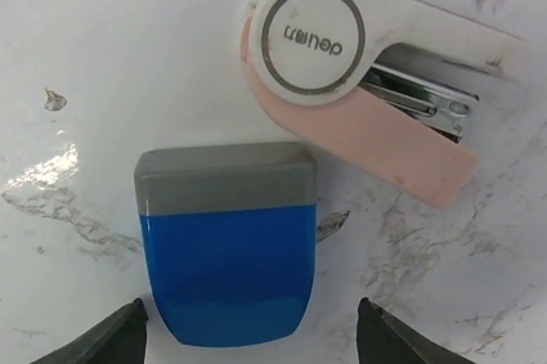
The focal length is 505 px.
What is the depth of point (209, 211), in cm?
11.8
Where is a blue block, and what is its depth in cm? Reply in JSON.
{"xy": [223, 249], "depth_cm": 12.3}
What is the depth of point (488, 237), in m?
0.155
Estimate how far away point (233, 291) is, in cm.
12.9
